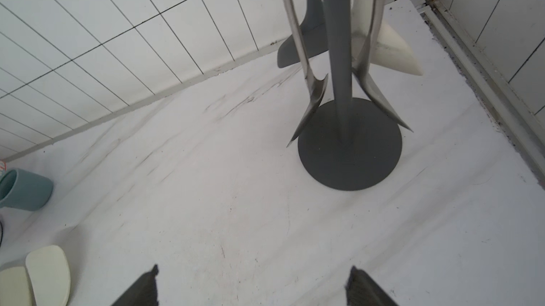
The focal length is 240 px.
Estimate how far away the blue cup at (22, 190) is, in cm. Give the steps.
Physical size ~ 7.5 cm
Opposite edges: (19, 208), (27, 171)
Apparent size = sqrt((27 - 19)**2 + (208 - 171)**2) = 38 px
Distance = focal length * physical size / apparent size = 240 * 7.5 / 38 = 47.4 cm
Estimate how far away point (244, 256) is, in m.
0.341
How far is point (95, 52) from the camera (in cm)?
47.4
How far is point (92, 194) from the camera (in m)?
0.498
